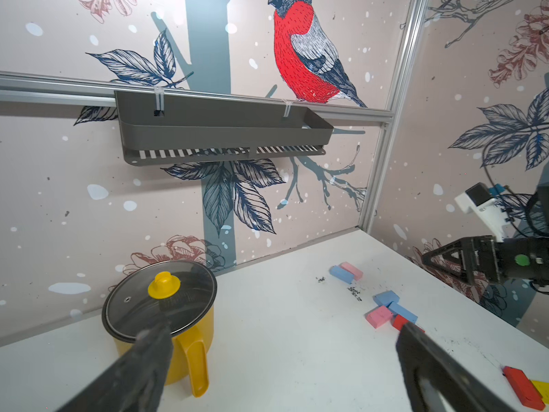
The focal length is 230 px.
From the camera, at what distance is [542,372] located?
45.5 centimetres

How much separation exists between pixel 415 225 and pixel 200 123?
74.7 centimetres

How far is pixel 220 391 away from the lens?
1.299 ft

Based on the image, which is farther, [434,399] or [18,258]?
[18,258]

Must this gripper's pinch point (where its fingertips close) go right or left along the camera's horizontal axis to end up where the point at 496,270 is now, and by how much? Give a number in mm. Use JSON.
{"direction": "right", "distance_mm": 315}

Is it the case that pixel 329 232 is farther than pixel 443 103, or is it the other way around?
pixel 329 232

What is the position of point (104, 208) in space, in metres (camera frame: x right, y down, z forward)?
(-0.344, 0.005, 0.483)

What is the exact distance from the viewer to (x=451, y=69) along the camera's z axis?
621 mm

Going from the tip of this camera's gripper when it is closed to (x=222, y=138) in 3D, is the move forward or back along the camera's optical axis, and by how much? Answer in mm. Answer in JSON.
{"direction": "forward", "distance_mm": 287}

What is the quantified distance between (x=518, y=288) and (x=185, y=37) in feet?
3.156

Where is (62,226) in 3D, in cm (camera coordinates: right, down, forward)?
(-40.2, 3.7, 45.8)

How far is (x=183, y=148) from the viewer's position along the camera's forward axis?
0.364 meters

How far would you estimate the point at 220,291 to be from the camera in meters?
0.585

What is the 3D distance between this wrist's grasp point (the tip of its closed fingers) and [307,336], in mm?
455

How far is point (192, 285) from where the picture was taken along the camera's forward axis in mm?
420

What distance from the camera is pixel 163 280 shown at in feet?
1.272

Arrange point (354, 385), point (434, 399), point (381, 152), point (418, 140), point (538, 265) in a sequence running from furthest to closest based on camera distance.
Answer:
1. point (381, 152)
2. point (418, 140)
3. point (354, 385)
4. point (538, 265)
5. point (434, 399)

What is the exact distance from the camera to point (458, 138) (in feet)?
2.071

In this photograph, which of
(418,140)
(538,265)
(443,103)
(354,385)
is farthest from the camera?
(418,140)

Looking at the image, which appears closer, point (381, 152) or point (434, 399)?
point (434, 399)

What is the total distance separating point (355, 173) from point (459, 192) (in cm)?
31.9

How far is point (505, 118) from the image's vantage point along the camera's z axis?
537 mm

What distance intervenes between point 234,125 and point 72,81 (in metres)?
0.264

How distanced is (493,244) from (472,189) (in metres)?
0.088

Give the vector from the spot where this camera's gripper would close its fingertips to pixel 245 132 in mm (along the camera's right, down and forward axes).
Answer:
(-54, -167, 302)

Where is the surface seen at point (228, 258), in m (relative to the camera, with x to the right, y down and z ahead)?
(-0.135, 0.144, 0.688)

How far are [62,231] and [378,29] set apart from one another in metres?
0.914
